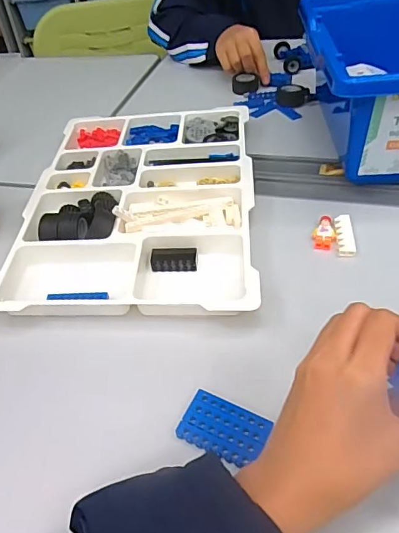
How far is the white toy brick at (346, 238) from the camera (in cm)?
47.9
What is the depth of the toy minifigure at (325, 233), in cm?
48.3
